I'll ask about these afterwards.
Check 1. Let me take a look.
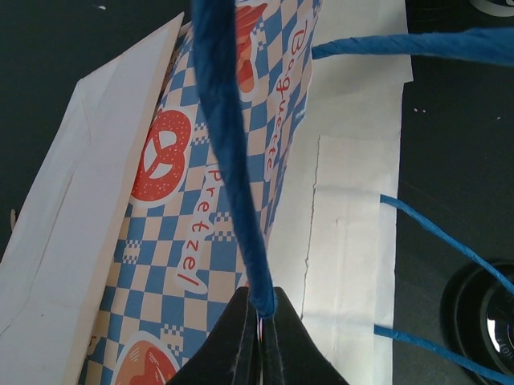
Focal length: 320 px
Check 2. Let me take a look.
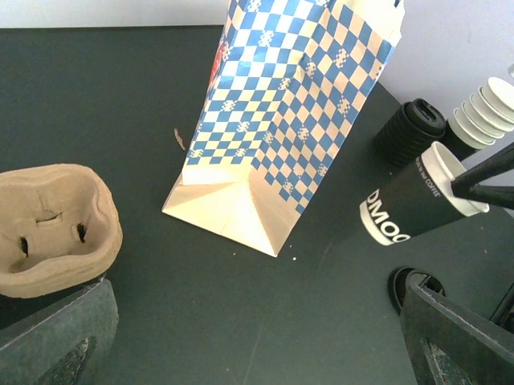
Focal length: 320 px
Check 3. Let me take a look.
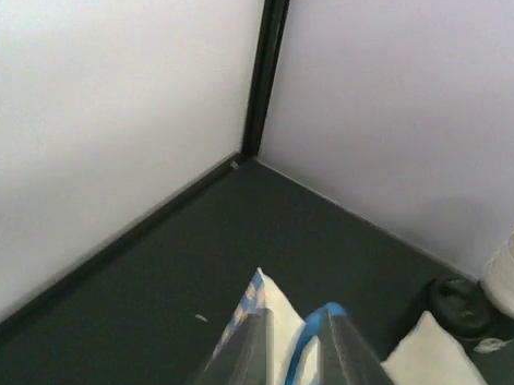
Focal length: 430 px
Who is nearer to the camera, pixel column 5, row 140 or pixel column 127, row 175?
pixel column 5, row 140
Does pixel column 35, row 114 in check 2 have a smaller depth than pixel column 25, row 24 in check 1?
no
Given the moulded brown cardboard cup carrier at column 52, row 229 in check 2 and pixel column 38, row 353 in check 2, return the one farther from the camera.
the moulded brown cardboard cup carrier at column 52, row 229 in check 2
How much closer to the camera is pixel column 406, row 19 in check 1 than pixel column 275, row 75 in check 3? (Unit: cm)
44 centimetres
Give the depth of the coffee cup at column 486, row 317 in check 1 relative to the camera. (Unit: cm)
20 centimetres
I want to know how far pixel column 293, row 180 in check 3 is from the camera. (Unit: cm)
76 centimetres
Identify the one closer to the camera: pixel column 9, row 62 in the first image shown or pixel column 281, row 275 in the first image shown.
pixel column 281, row 275 in the first image shown
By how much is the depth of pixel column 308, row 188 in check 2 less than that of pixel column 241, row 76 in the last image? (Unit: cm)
41 centimetres
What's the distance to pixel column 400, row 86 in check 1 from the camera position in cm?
28 centimetres
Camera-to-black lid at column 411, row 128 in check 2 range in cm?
54 centimetres
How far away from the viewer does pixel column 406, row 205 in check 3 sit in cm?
71 centimetres
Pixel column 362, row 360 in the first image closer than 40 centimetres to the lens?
yes
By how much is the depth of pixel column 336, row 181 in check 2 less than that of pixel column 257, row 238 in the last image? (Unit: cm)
13 centimetres
